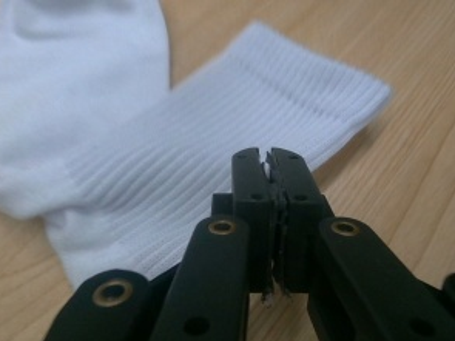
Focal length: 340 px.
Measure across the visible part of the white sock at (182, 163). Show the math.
Physical span ~ 12.2 cm
Edges: (56, 248), (335, 62)
Span in pixels = sqrt((335 - 56)**2 + (248 - 62)**2) = 335 px
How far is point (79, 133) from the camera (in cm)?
13.4
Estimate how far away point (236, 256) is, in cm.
6.7
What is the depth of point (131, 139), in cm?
12.6
